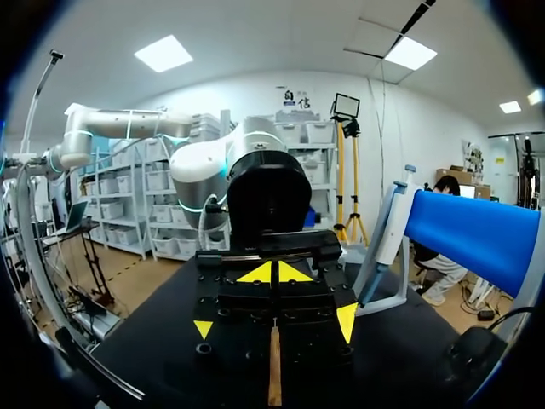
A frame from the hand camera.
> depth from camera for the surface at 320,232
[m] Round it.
0.16 m, roughly.
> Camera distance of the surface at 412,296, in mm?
The depth is 296 mm.
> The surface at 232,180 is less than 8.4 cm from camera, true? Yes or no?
No.
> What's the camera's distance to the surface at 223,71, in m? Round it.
2.04 m from the camera.
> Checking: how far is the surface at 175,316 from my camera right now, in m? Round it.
About 0.29 m.
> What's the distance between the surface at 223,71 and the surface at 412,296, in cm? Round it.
It comes to 293 cm.
